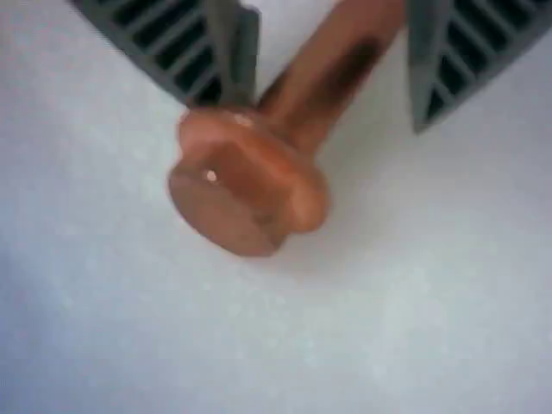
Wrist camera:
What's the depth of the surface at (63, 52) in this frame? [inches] Roughly 4.9 in.
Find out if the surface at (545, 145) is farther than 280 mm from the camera no
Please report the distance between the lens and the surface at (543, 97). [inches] I'd estimate 4.7 in.
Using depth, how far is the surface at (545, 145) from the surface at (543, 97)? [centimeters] Roughly 1.5 cm in a straight line.
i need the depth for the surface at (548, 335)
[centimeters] Roughly 14.9 cm from the viewpoint.
